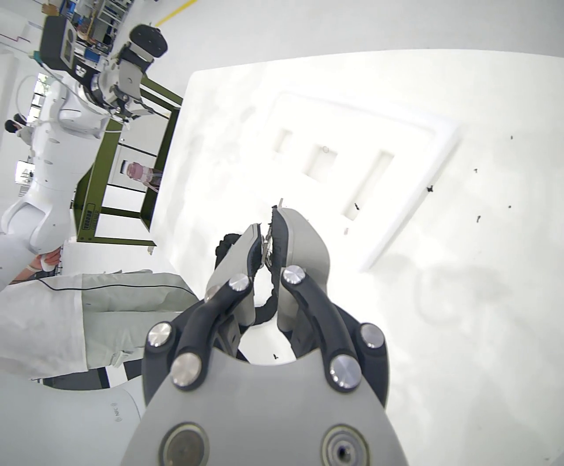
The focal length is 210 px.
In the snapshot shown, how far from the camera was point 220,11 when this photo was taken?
1778 millimetres

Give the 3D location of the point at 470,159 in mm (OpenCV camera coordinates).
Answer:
(236, -80, 230)

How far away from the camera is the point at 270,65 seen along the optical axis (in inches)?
17.56

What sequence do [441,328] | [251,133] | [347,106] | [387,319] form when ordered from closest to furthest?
1. [441,328]
2. [387,319]
3. [347,106]
4. [251,133]

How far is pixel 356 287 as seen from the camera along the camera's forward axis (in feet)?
1.02

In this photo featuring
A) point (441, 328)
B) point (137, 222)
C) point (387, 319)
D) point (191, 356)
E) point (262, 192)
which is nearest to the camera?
point (191, 356)

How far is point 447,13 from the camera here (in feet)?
2.32

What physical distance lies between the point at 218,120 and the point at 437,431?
2.377 feet

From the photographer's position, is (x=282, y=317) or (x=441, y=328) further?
(x=441, y=328)

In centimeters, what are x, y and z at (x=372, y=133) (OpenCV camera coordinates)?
(13.8, -12.8, 28.1)

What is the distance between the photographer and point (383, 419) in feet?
0.16

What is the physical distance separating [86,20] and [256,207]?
6631 mm

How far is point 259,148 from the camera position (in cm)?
40.5

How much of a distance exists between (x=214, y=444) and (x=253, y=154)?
1.355ft

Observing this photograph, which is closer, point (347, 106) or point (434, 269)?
point (434, 269)

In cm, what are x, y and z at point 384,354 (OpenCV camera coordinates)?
(3.6, 4.1, 6.4)

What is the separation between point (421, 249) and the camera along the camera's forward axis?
259mm

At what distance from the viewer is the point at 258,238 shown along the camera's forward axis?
0.11 meters

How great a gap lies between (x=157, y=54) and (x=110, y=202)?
10.865 feet

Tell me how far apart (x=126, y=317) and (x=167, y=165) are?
2.016 ft

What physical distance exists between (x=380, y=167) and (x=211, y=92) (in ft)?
1.79

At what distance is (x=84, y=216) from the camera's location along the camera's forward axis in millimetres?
817

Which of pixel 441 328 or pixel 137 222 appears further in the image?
pixel 137 222
